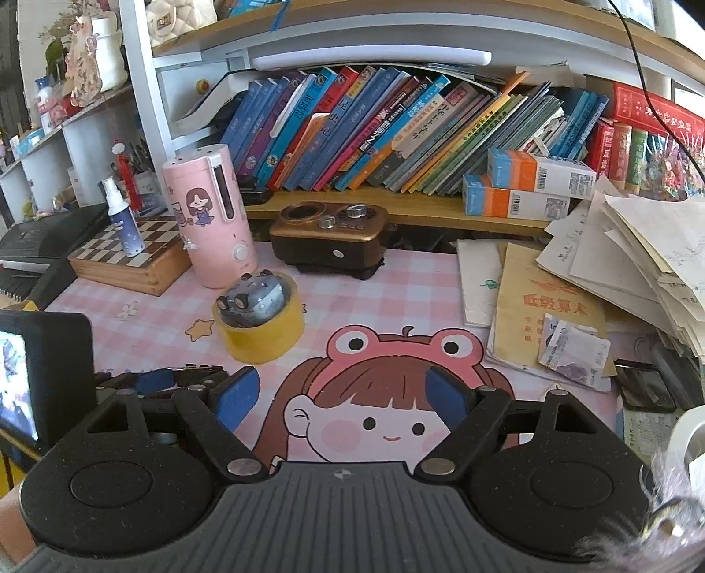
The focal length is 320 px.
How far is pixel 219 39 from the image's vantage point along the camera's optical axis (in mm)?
346

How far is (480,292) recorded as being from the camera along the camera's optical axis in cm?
32.2

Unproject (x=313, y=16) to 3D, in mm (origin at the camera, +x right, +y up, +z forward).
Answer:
(-34, 359, 316)

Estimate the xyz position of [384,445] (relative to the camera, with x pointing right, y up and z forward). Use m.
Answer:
(0.032, -0.109, 0.215)

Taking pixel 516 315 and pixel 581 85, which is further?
pixel 581 85

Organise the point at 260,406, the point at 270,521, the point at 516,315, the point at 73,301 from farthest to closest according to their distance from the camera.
the point at 73,301 > the point at 516,315 > the point at 260,406 > the point at 270,521

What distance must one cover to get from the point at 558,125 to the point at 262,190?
1.483ft

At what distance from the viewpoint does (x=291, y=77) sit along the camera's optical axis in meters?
0.402

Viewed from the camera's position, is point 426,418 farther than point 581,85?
No

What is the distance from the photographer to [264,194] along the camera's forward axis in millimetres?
492

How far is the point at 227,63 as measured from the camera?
553mm

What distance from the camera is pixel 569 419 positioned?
0.224 feet

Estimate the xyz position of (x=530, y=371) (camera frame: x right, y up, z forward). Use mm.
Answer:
(162, -67, 240)

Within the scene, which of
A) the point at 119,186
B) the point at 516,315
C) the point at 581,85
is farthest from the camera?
the point at 119,186

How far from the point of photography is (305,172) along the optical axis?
48.0 centimetres

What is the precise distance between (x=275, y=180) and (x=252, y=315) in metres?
0.308

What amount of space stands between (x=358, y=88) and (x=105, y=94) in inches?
17.20

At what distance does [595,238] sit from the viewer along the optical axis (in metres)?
0.287

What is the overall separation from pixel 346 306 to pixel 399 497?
0.290 m

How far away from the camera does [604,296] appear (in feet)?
0.843

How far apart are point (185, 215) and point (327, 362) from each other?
22.1 cm

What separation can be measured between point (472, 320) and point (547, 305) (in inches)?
3.38

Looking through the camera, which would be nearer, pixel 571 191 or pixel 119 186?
pixel 571 191
